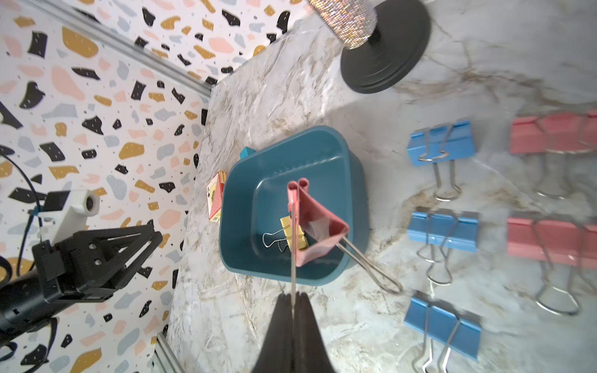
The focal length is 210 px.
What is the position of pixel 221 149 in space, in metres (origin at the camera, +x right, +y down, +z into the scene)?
(-0.192, -0.086, 0.552)

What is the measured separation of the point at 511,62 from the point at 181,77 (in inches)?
29.71

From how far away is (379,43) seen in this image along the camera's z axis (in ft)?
0.855

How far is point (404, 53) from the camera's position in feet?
0.785

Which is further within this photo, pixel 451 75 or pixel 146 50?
pixel 146 50

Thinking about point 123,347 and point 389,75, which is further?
point 123,347

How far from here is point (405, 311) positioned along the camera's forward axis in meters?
0.209

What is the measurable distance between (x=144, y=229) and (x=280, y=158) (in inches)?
8.31

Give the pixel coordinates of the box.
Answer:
[291,137]

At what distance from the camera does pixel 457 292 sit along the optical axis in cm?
18.5

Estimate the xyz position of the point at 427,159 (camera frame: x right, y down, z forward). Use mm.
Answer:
(134, -24, 210)

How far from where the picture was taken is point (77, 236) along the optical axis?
24.5 cm

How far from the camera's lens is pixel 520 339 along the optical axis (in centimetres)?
15.6

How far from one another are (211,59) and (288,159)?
46.4 cm

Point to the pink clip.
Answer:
(314, 226)

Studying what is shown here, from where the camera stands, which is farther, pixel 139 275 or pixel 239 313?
pixel 139 275

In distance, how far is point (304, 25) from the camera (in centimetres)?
40.6

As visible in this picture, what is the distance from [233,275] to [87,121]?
529 mm

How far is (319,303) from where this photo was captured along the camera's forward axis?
27.5 centimetres
